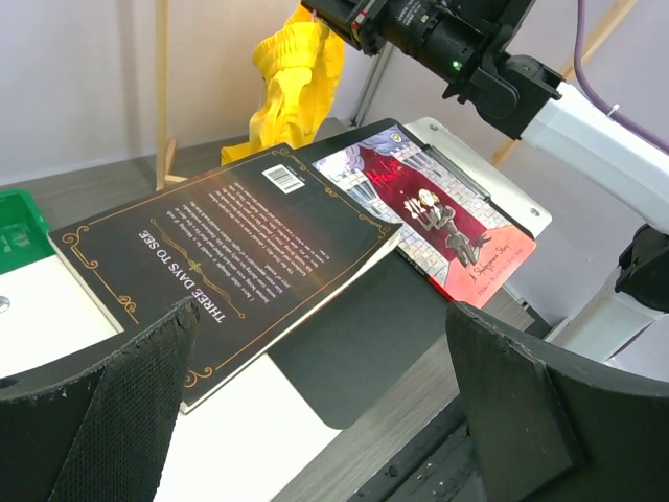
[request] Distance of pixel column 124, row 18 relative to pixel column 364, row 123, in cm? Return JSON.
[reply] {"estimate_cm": 67.4}
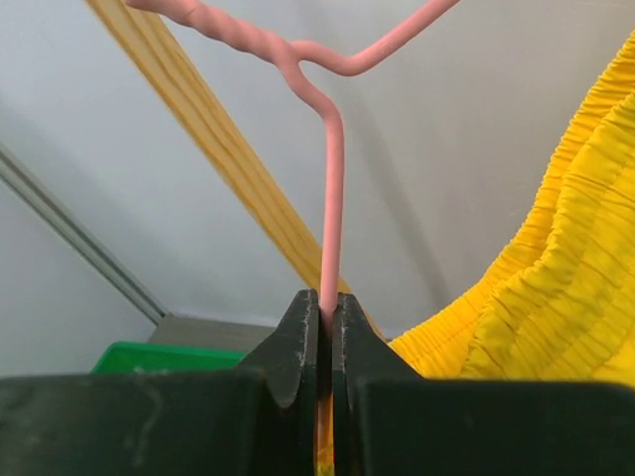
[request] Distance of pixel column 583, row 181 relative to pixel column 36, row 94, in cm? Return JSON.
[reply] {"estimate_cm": 60.4}
